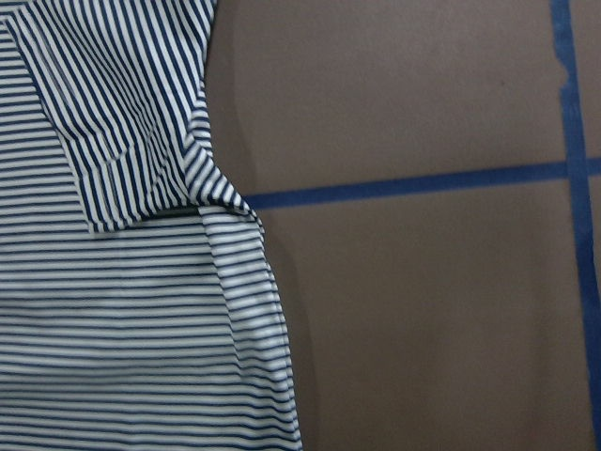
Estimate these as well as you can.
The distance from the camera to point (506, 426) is 23.5 cm.
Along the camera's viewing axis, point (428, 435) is 24.1 cm out.
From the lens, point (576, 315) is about 23.2 cm away.
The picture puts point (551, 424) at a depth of 23.2 cm.
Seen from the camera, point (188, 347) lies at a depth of 25.9 cm.
